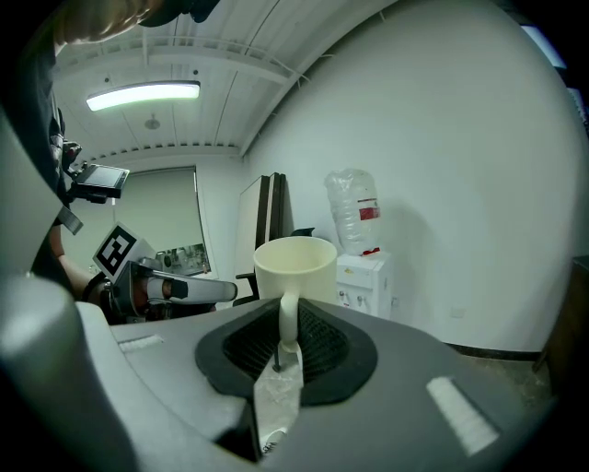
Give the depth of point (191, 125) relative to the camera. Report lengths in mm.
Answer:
1395 mm.
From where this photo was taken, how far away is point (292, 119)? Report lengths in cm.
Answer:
136.1 cm.
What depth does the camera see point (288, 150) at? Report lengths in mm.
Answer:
1511 mm.
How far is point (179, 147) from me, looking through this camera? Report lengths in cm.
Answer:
168.9 cm.
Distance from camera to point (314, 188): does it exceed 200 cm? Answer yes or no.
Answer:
No.
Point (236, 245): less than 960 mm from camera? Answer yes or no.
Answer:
No.
